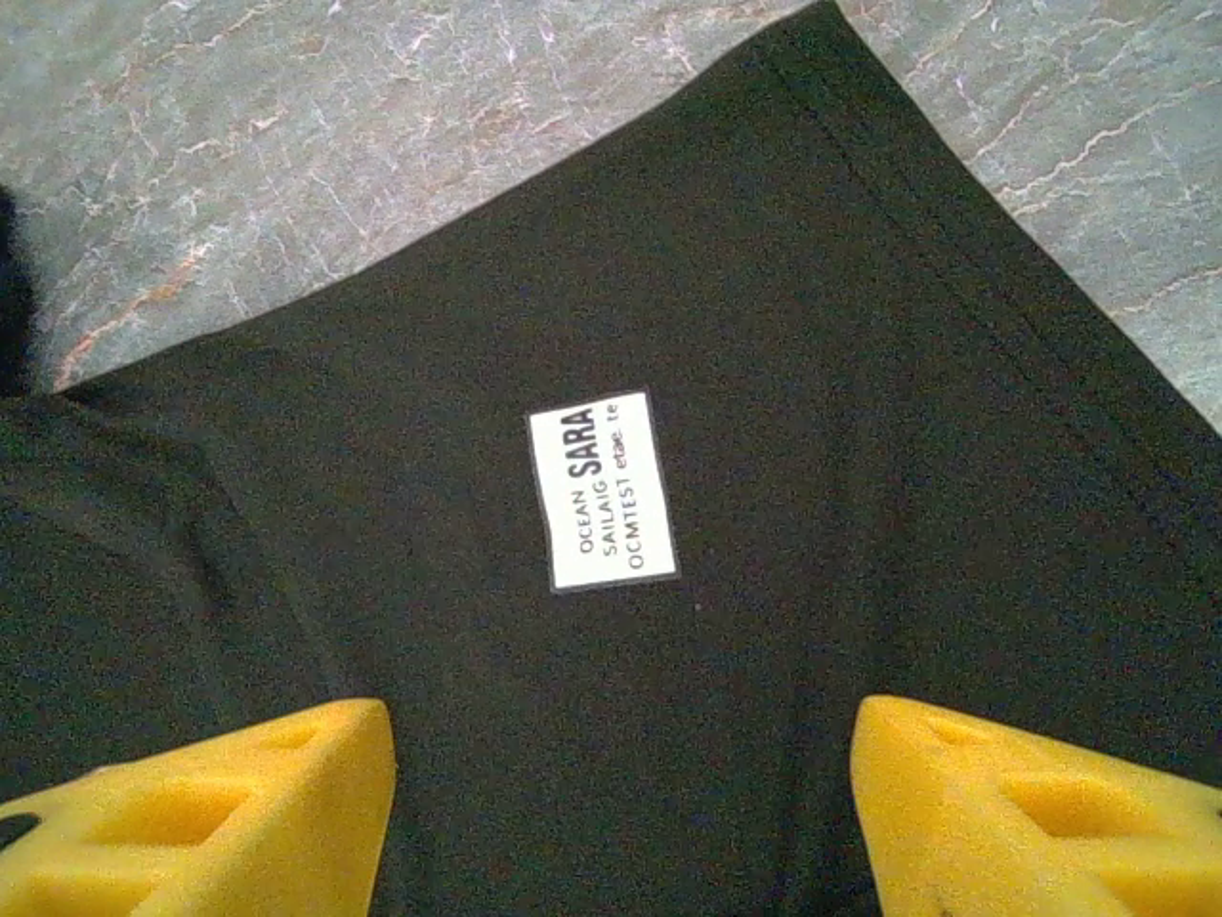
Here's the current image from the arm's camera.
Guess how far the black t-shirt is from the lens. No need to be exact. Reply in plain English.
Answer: About 177 millimeters from the camera.
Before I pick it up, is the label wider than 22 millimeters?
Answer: Yes
